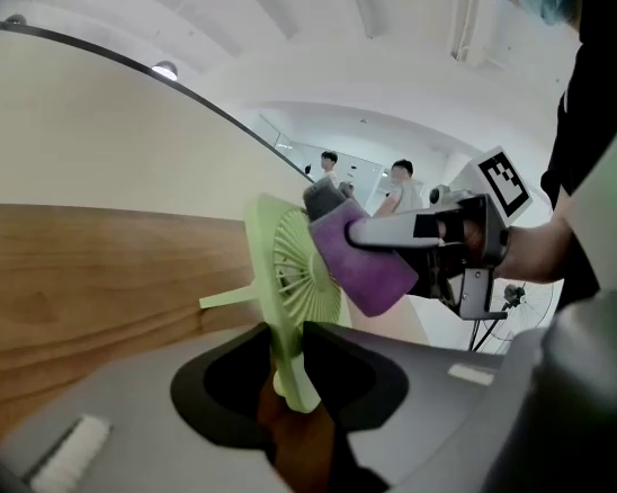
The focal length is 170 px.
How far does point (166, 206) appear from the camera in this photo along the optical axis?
0.296 metres

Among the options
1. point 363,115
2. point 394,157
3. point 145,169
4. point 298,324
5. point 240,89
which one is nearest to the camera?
point 298,324

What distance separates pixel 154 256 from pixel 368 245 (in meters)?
0.258

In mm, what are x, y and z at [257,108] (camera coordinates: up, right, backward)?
(2576, -889, -2520)

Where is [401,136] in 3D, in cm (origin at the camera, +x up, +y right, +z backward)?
(198.3, 175.3, -263.3)

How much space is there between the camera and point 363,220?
0.497 feet

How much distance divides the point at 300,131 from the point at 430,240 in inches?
177.62

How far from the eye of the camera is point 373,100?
157.2cm

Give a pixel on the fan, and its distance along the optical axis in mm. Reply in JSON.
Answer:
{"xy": [287, 277], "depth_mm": 111}

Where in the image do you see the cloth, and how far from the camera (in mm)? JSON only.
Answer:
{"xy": [365, 269], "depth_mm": 150}

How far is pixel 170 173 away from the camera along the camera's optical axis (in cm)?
27.3

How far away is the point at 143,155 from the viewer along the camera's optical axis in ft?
0.676

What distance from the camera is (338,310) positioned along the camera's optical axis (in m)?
0.160

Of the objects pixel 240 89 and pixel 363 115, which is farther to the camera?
pixel 240 89

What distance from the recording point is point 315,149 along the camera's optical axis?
3.906 m

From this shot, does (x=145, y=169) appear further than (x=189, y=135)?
No

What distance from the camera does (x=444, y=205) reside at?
161mm

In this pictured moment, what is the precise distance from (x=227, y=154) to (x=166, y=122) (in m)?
0.176

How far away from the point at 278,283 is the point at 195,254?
19.9cm
